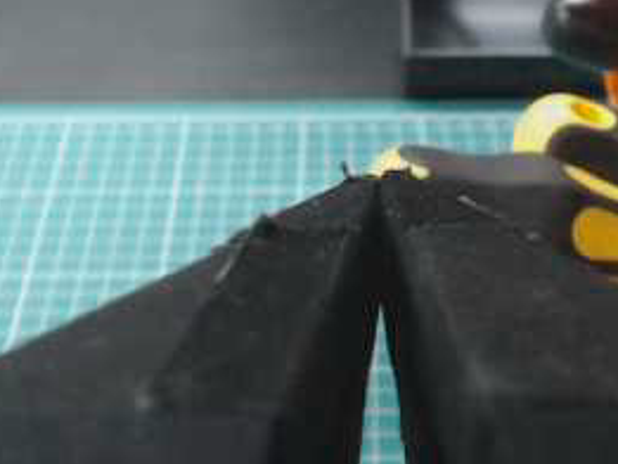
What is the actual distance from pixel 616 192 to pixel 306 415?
0.744 ft

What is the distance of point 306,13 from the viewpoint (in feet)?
2.200

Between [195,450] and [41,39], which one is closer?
[195,450]

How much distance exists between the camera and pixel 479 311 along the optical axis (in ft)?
0.347

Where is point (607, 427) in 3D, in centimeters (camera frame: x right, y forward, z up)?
(1.6, 8.5, -1.1)

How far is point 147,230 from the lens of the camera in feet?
1.851

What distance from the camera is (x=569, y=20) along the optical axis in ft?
1.212

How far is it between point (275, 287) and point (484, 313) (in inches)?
0.60

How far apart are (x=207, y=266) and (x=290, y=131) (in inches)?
19.46

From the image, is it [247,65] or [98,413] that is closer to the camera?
[98,413]

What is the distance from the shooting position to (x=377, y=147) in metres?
0.599

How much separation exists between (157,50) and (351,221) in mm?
529

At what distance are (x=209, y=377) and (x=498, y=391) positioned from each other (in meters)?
0.018

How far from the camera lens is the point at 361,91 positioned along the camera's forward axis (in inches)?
24.67

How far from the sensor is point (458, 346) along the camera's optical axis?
9.5 cm

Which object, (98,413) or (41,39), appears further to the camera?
(41,39)

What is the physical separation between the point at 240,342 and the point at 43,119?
1.735 ft

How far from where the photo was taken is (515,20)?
0.624 meters

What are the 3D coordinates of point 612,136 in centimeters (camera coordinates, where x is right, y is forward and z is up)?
(6.3, 31.7, 2.0)

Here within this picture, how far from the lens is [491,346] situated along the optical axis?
96 mm

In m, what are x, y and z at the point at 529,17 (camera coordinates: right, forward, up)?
(0.090, 0.626, 0.088)
